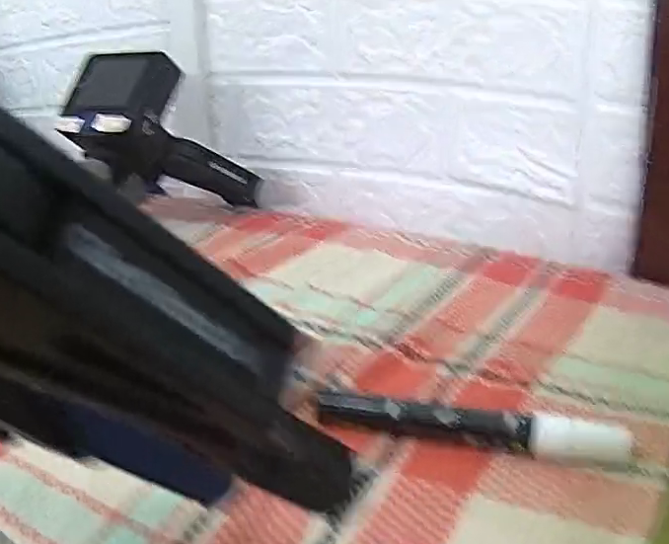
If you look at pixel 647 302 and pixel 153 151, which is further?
pixel 153 151

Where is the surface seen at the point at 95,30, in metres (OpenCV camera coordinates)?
(-0.231, -0.247, 0.674)

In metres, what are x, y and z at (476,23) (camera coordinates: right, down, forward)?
(0.099, -0.185, 0.509)

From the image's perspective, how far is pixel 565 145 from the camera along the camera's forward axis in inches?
19.99

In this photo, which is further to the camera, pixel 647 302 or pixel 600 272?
pixel 600 272

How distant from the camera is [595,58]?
47.7cm

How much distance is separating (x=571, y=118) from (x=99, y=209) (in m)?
0.464

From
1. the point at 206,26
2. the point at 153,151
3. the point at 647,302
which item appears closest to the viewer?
the point at 647,302

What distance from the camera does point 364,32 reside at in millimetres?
553

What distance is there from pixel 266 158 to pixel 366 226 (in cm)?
11.5

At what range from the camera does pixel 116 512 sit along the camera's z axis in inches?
10.53

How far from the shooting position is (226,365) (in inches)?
4.04

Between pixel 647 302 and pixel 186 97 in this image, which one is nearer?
pixel 647 302

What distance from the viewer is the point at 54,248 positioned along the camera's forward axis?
87 millimetres

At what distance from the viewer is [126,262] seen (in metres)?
0.095

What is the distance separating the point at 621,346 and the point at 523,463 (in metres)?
0.130

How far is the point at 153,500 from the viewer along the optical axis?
0.274 m

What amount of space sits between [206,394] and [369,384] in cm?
25.2

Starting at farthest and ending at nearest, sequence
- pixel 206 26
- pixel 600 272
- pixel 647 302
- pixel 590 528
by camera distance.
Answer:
1. pixel 206 26
2. pixel 600 272
3. pixel 647 302
4. pixel 590 528

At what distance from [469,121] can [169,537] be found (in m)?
0.388

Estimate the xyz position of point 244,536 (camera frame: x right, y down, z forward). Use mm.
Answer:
(-34, 95, 254)

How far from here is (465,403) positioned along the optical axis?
333 millimetres

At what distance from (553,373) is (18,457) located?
0.260 m
